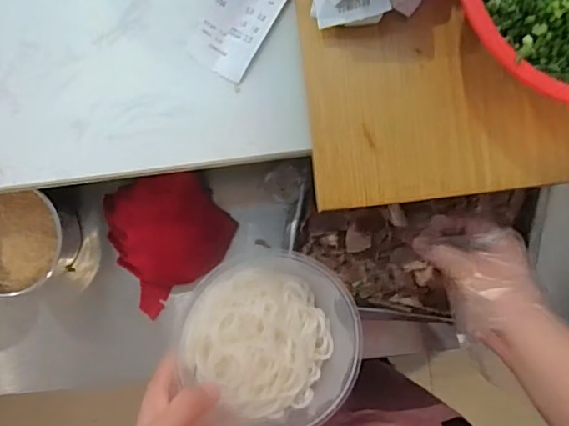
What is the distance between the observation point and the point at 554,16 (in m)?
0.380

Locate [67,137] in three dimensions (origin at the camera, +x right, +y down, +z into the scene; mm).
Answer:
(-187, -65, 453)

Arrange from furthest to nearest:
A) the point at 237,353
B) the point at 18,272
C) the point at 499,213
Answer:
the point at 499,213
the point at 18,272
the point at 237,353

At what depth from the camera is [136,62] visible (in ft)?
1.500

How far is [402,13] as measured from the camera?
1.385ft

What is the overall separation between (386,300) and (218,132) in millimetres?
249

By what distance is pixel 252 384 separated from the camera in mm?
416

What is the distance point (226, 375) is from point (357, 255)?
21.2 centimetres

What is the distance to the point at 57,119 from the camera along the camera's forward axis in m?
0.453

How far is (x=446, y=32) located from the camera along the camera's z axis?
16.80 inches

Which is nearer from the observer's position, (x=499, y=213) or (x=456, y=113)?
(x=456, y=113)

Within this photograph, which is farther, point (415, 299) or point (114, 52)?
point (415, 299)

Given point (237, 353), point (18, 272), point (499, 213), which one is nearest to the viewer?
point (237, 353)

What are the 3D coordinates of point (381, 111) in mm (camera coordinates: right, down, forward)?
(73, -76, 427)

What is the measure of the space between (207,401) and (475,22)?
31.5cm

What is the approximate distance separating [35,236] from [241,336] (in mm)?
236

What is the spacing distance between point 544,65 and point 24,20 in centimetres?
40.6

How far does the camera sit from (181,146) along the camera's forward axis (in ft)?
1.518

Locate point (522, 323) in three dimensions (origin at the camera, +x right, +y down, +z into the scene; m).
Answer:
(0.179, 0.086, 0.420)

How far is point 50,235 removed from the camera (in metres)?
0.503

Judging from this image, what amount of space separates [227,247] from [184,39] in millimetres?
213

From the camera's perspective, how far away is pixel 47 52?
454 millimetres

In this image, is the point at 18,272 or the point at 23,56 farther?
the point at 18,272
